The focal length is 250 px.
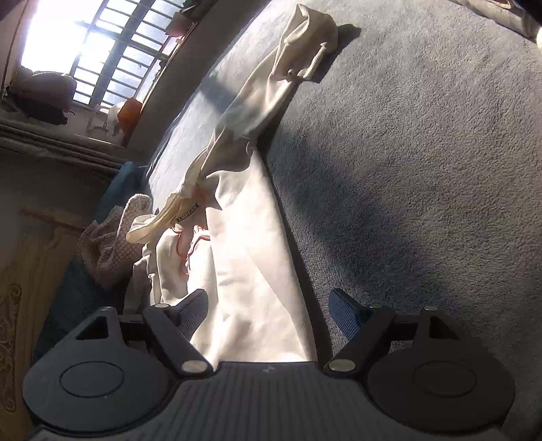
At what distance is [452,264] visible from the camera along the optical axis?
0.139m

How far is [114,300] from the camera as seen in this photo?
768 mm

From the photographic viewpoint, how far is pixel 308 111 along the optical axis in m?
0.287

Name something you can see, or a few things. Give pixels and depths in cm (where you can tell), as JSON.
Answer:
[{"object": "blanket", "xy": [423, 152], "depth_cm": 16.8}, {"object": "checked garment", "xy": [112, 238]}, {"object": "blue pillow", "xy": [118, 190], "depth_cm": 94.6}, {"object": "wooden headboard", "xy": [20, 306]}, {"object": "barred window", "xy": [112, 43]}]

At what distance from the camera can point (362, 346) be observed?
0.066m

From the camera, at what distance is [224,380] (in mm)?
52

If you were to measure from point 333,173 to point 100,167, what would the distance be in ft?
5.675

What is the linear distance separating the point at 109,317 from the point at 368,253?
18.0cm

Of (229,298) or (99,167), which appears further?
(99,167)

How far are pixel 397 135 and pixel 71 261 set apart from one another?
1281 millimetres

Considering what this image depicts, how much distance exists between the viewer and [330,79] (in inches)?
10.60

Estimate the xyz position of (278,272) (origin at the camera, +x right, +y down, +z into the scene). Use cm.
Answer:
(0.8, 3.7, 25.2)

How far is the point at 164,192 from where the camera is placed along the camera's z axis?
27.59 inches

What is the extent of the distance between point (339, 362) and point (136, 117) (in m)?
1.953

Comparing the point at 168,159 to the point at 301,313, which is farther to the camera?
the point at 168,159

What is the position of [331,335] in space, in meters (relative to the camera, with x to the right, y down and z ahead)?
(0.051, 0.085, 0.200)

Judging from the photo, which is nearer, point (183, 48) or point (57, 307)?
point (57, 307)

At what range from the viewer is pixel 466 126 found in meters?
0.139
